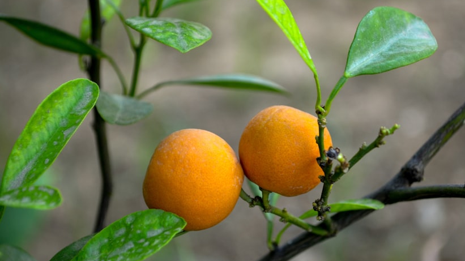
Measured from the camera, is the pair of orange fruit at pixel <220, 173> farther than the green stem at pixel <137, 65>? (Y/N)
N

How far from the green stem at pixel <137, 65> is the fruit stem at pixel <365, 150>? [cm]
Roughly 14.1 cm.

For this image, determine the depth of the fruit stem at pixel <365, 150>. [cm]
Roughly 27.6 cm.

Can you tell if the orange fruit at pixel <194, 178> is more than 18 cm away from the camera? (Y/N)
Y

In this picture, how far from the camera is the spot at <147, 229>? [cm]
Looks like 26.6 cm.

I'm checking: the spot at <358, 47> further than 60 cm from the camera? (Y/N)
N

the camera and the leaf with water spots at pixel <107, 251> more than 60 cm apart? (Y/N)
N

At what distance from the camera does the spot at <358, 63> appear? [cm]
About 28.3 cm from the camera.

